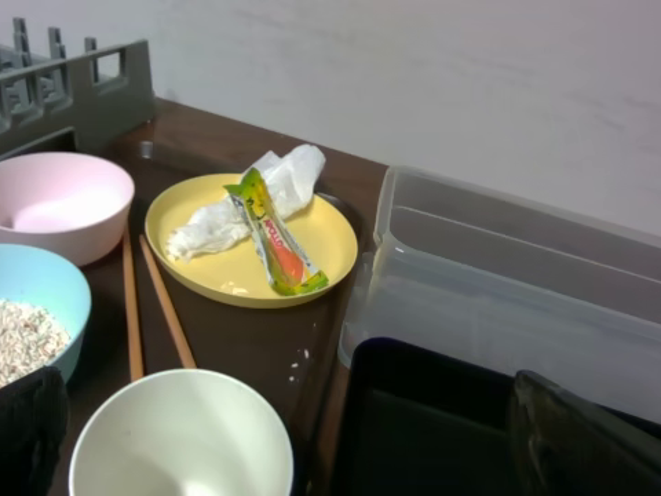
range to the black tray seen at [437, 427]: 11.2 inches
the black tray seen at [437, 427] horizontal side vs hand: right
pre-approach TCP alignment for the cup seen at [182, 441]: left: 1.9 inches and down: 4.1 inches
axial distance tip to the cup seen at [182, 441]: 3.3 inches
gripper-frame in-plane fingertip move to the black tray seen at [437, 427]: right: 3.9 inches and down: 6.0 inches
